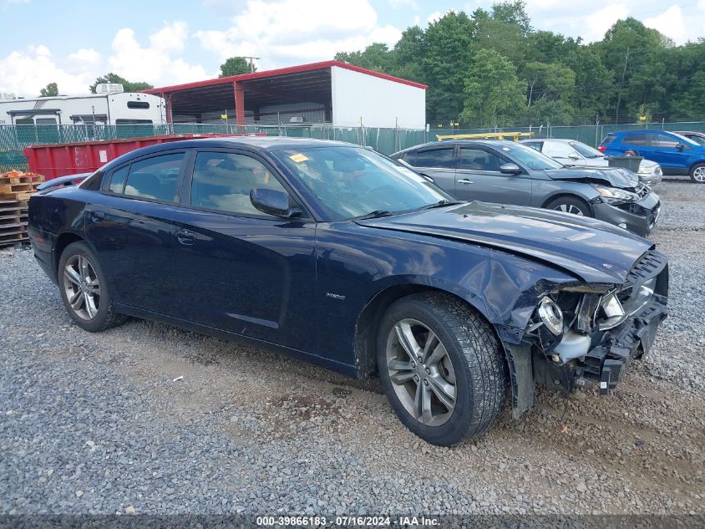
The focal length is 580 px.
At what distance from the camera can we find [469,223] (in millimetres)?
3469

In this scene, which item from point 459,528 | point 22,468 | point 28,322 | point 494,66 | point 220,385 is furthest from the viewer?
point 494,66

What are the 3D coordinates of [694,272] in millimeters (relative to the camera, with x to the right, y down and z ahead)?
(3936, 87, 6632)

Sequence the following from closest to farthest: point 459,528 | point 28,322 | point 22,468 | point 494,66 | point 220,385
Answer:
point 459,528, point 22,468, point 220,385, point 28,322, point 494,66

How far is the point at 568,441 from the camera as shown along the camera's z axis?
123 inches

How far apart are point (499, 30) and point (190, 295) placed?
3095 inches

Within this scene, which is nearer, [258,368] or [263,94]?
[258,368]

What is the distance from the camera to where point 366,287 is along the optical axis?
3.16 metres

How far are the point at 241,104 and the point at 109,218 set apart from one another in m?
29.2

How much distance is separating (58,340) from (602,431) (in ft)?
13.8

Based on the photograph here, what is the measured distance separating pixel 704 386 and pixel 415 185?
7.67ft

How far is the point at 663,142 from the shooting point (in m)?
18.0

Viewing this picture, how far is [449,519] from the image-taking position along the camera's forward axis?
99.8 inches

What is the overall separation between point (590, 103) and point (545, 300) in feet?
232

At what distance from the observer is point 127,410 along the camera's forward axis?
3.58 meters

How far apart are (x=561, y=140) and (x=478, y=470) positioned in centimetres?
1365

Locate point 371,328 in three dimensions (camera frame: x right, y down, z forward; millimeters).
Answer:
(109, 372, 3332)

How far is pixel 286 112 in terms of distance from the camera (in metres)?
44.3

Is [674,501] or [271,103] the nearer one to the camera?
[674,501]

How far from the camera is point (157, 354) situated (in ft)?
14.7

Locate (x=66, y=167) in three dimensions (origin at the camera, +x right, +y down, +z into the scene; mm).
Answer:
(-6560, -2222, 13206)

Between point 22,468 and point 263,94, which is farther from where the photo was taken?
point 263,94

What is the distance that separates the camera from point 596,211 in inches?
310
